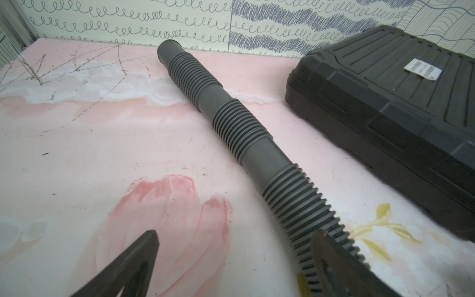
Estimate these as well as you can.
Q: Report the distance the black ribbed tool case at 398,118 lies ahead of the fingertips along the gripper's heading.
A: 10.5cm.
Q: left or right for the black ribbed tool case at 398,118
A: Right.
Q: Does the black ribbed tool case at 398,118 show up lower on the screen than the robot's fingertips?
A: No.
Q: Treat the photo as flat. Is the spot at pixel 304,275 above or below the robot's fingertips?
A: Below.
